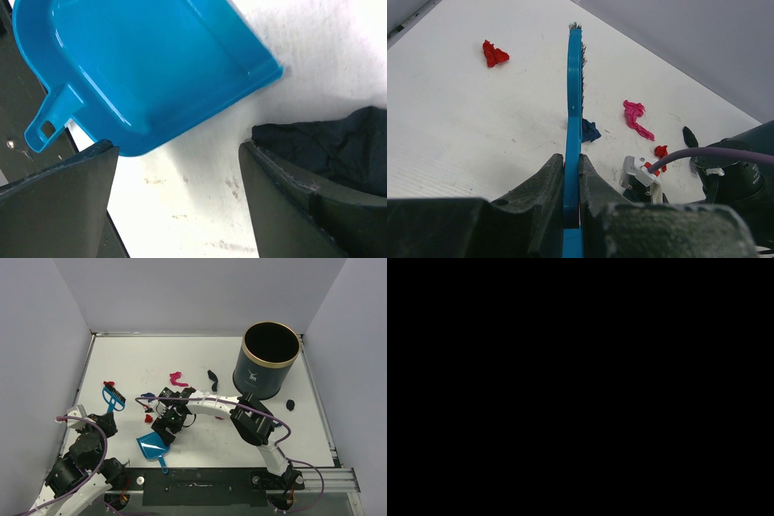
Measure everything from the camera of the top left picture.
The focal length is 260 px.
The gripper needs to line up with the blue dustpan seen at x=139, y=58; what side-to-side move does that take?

For the blue dustpan seen at x=139, y=58: 0.022 metres left.

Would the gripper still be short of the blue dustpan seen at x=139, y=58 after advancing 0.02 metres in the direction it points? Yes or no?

yes

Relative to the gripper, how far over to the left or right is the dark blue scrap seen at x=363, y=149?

That's 0.082 metres right.

